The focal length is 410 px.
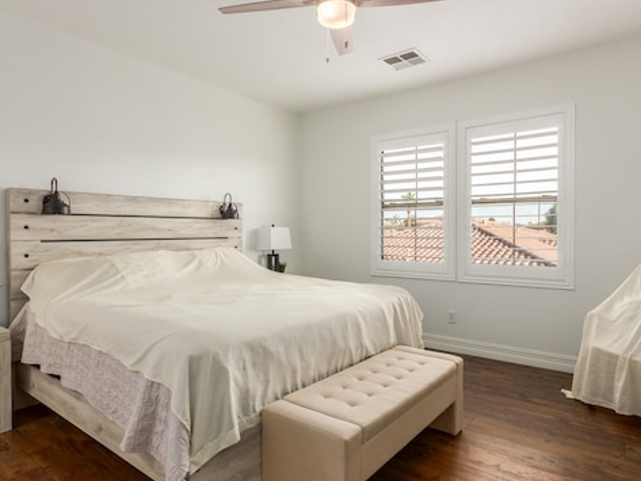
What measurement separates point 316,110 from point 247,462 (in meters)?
4.27

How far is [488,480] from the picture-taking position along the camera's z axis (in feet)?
6.36

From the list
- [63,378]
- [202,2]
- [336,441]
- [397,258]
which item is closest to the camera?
[336,441]

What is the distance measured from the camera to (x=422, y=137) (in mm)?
4267

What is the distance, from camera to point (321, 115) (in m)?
5.07

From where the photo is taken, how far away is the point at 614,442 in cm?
227

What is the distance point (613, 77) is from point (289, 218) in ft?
11.3

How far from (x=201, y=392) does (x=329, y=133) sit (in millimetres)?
3978

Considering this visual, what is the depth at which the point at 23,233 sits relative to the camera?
285cm

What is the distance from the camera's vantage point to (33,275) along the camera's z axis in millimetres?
2799

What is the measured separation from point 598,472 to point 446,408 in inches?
29.9

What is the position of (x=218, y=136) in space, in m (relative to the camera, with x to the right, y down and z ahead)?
(-1.05, -1.08, 4.30)

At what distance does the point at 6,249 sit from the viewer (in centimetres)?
284

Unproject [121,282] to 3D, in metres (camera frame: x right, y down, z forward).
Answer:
(-1.37, 0.29, 2.82)

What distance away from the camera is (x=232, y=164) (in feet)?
14.6

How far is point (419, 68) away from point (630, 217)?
7.00 feet

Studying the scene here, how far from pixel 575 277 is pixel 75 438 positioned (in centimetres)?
384

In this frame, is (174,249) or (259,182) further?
(259,182)

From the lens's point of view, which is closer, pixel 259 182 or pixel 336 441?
pixel 336 441

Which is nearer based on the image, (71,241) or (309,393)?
(309,393)

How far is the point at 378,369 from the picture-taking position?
87.0 inches

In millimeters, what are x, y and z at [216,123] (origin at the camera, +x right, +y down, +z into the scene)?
(-1071, -1193, 4268)

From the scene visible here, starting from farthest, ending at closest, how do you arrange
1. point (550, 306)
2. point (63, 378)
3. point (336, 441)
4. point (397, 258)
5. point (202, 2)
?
point (397, 258), point (550, 306), point (202, 2), point (63, 378), point (336, 441)
